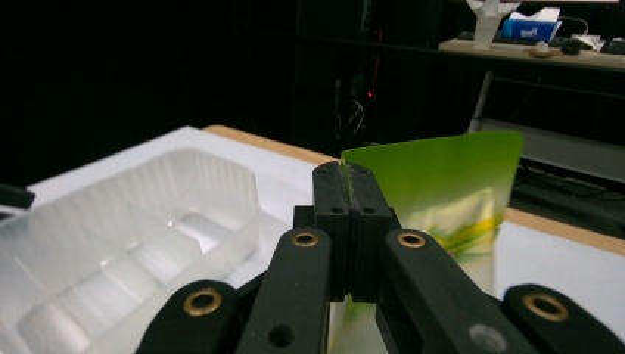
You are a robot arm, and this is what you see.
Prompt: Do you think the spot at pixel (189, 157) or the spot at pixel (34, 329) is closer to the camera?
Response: I'd say the spot at pixel (34, 329).

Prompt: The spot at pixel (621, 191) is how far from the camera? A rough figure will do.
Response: The spot at pixel (621, 191) sits about 1677 millimeters away.

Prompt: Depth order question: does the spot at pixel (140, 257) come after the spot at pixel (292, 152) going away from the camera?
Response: no

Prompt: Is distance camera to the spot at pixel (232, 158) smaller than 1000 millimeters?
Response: yes

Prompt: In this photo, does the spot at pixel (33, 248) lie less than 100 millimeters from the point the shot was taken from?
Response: no

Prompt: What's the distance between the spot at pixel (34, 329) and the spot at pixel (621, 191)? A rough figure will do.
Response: Around 2336 millimeters.

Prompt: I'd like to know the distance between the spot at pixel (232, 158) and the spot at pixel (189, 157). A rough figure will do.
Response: It's about 177 millimeters.

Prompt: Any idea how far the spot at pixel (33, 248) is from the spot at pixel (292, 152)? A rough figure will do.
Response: About 405 millimeters.

